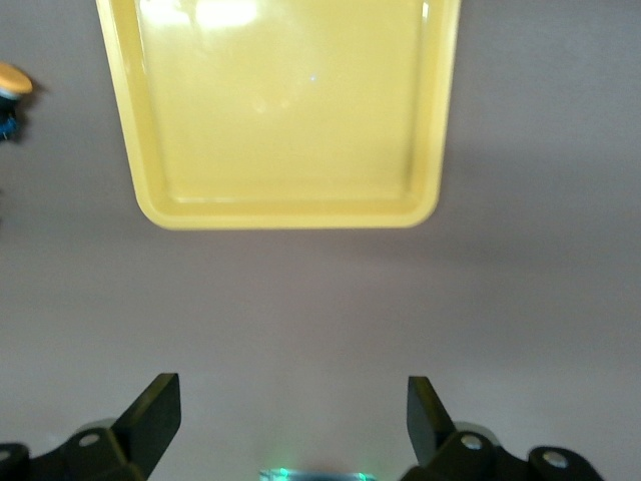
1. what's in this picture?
a shiny yellow tray sits on a plain grey surface, with two black gripper fingers at the bottom and a small orange-topped object at the left edge.
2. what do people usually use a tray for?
it's normally used for holding or carrying things.
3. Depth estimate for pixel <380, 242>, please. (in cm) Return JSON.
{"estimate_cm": 48}
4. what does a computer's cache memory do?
it keeps frequently used data close to the processor so it can be reached faster.
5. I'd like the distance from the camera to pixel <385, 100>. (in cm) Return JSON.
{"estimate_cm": 41}
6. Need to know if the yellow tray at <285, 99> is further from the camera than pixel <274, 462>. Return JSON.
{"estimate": false}
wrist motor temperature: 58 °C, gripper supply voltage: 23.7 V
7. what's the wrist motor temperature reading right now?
58 °C
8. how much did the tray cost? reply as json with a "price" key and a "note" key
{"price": null, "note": "can't tell the price from the photo"}
